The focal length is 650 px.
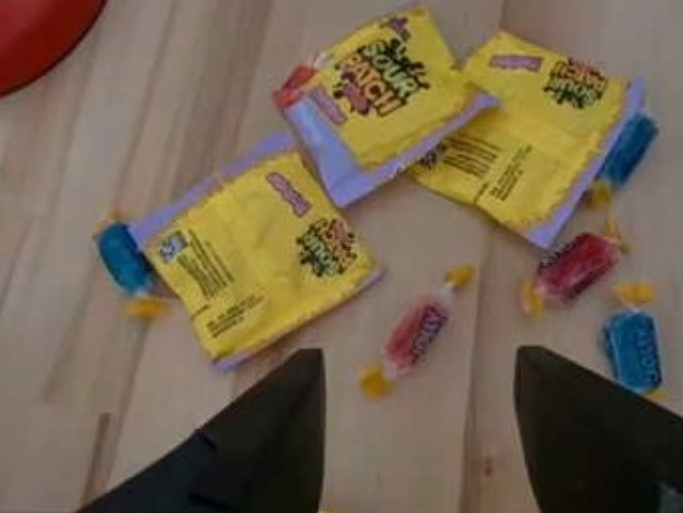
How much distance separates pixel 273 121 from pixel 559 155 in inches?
4.96

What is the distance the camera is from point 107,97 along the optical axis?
12.41 inches

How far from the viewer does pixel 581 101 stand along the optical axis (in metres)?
0.26

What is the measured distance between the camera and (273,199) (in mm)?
268

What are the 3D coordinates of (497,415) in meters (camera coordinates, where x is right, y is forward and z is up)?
(0.058, 0.240, -0.059)

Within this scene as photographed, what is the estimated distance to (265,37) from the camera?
0.31m

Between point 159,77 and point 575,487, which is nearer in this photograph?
point 575,487

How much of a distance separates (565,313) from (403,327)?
2.49 inches

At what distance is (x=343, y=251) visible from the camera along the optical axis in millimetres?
264

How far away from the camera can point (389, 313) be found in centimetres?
25.9

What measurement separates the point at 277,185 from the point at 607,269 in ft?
0.44

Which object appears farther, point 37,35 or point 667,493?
point 37,35

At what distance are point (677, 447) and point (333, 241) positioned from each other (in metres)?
0.20

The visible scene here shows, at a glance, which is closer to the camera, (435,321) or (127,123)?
(435,321)

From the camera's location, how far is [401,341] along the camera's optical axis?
0.790 feet

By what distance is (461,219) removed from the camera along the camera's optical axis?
0.873 feet

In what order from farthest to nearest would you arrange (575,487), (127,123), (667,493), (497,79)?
(127,123), (497,79), (575,487), (667,493)

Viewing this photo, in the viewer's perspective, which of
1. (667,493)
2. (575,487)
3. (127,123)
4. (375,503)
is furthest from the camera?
(127,123)

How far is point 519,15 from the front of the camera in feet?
0.96

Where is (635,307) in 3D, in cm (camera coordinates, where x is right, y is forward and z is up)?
(11.2, 24.4, -1.9)

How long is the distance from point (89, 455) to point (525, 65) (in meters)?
0.24

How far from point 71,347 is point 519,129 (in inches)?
8.20

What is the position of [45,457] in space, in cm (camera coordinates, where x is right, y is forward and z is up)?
(-12.1, 26.4, -8.2)
